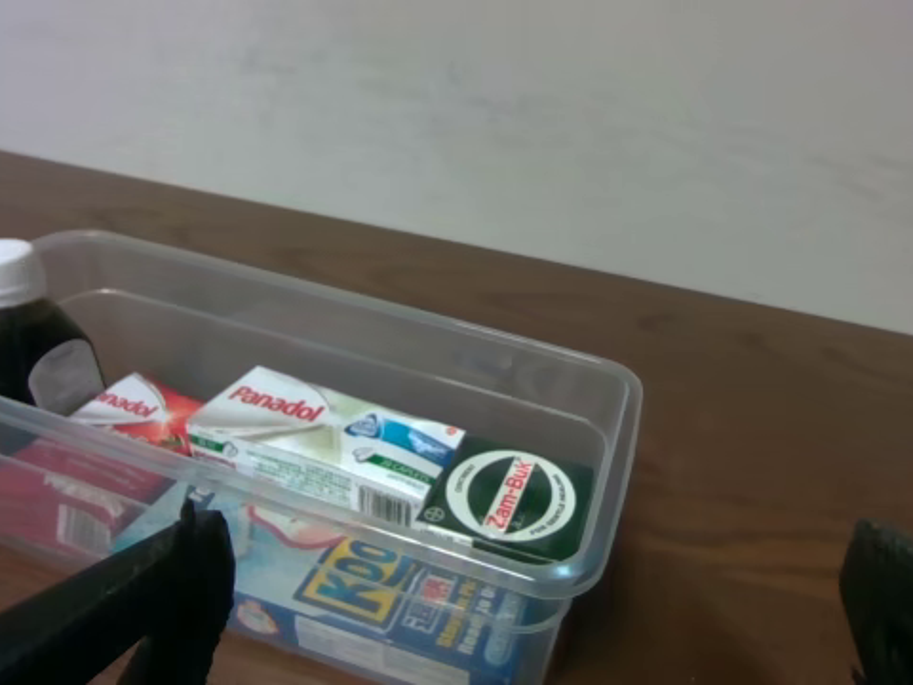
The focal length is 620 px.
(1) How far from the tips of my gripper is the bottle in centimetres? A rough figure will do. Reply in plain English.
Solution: 30 cm away.
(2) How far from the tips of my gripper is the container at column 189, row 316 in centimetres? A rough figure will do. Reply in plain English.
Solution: 31 cm away.
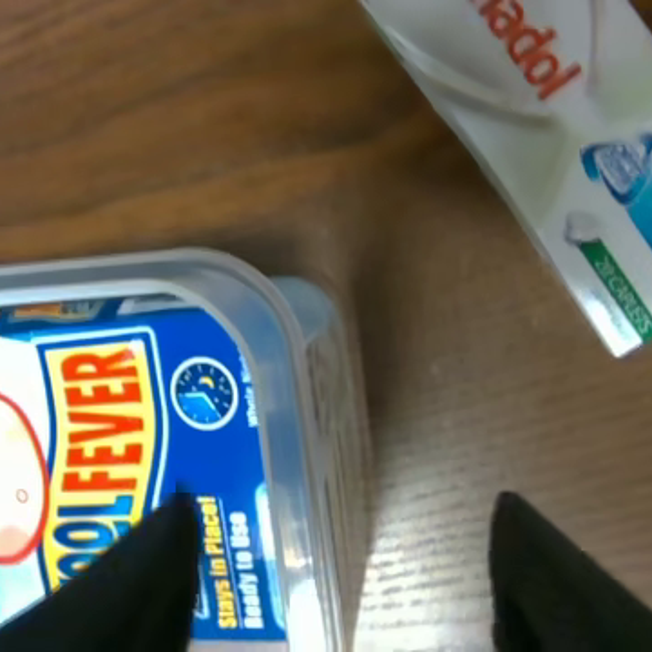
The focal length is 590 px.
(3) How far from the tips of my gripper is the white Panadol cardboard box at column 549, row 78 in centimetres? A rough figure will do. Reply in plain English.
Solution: 12 cm away.
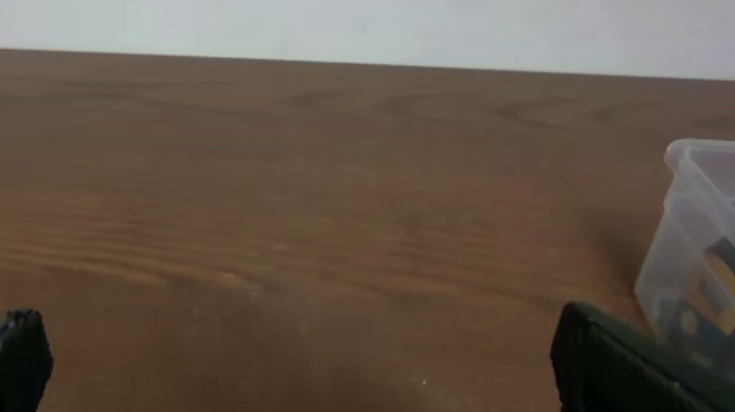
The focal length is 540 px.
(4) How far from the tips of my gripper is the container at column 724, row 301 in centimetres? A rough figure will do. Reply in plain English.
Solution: 24 cm away.
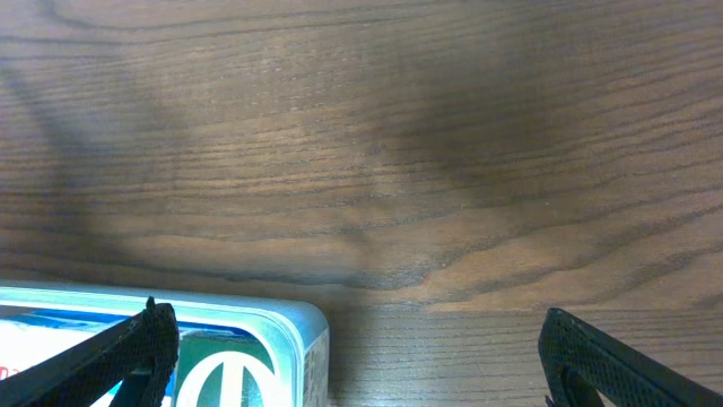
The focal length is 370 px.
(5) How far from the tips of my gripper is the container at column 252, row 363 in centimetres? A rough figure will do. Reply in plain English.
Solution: 10 cm away.
